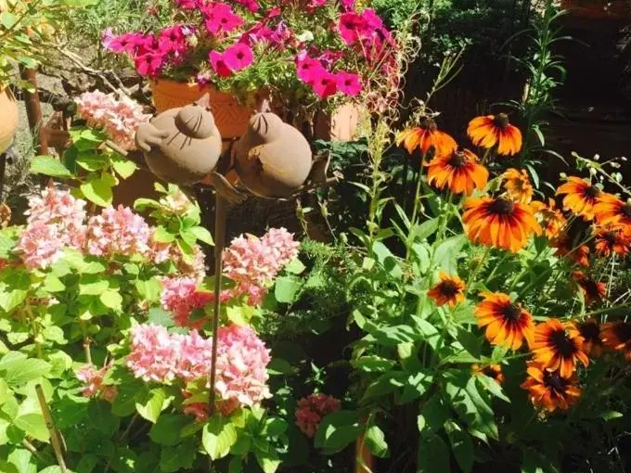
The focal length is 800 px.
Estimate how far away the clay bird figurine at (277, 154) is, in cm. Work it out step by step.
Opposite edges: (271, 111), (271, 198)
Physical span ≈ 12.4 cm
Span in pixels = 198 − 111 = 87 px
Depth = focal length × physical span ÷ span in pixels = 800 × 12.4 ÷ 87 = 114.0 cm
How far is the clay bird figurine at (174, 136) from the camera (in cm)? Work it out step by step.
Opposite edges: (144, 161), (220, 132)
Physical span ≈ 11.5 cm
Span in pixels = √((220 − 144)² + (161 − 132)²) = 81 px
Depth = focal length × physical span ÷ span in pixels = 800 × 11.5 ÷ 81 = 113.6 cm
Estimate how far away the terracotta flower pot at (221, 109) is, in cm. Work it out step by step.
Opposite edges: (149, 85), (247, 124)
Physical span ≈ 34.3 cm
Span in pixels = √((247 − 149)² + (124 − 85)²) = 105 px
Depth = focal length × physical span ÷ span in pixels = 800 × 34.3 ÷ 105 = 261.3 cm
